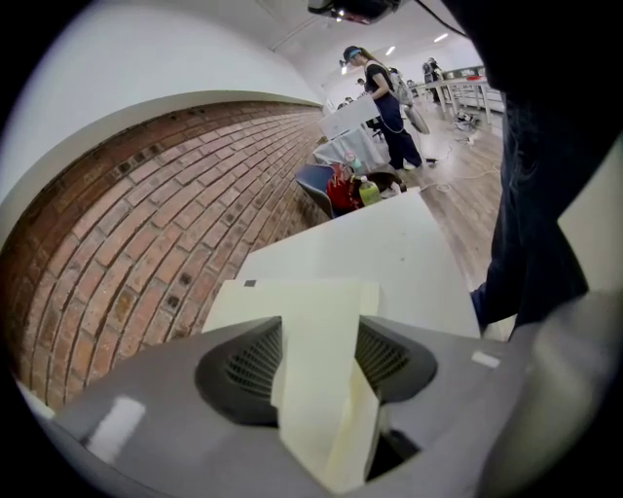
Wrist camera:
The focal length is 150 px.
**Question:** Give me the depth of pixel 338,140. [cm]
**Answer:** 134.3 cm

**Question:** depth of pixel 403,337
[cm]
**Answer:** 6.8 cm

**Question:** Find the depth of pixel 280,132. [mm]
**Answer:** 1070 mm

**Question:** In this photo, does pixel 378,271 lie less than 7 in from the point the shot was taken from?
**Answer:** no

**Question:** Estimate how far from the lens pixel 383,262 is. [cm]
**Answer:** 23.3 cm

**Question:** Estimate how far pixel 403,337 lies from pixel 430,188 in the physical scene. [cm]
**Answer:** 162.9 cm

